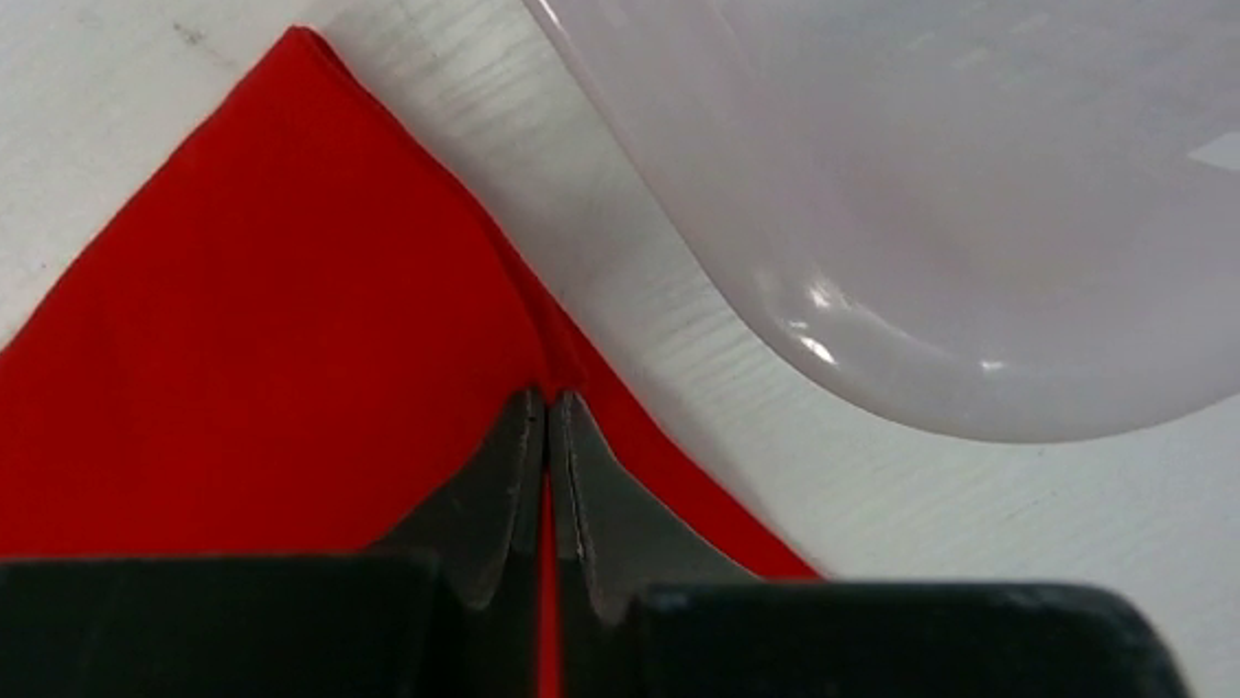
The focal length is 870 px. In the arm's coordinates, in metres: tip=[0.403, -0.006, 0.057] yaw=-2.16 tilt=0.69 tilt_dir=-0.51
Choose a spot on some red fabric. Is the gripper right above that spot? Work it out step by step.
Red fabric: pixel (301, 325)
Going straight down, the gripper lands at: (560, 358)
Gap right in the image ≈ -0.055 m
Gap up in the image ≈ 0.007 m
Image right, in the arm's axes = (cos(yaw), sin(yaw)) = (cos(-2.16), sin(-2.16)) = (-0.556, -0.831)
Image up, in the arm's axes = (-sin(yaw), cos(yaw)) = (0.831, -0.556)
Move = gap right * image right + gap up * image up = -0.055 * (-0.556, -0.831) + 0.007 * (0.831, -0.556) = (0.036, 0.042) m
Goal = tip + move = (0.403, -0.006) + (0.036, 0.042) = (0.439, 0.036) m
Distance to move = sqrt(0.036^2 + 0.042^2) = 0.055 m
Lined up (within 0.02 m)? 0.055 >= 0.02, so no
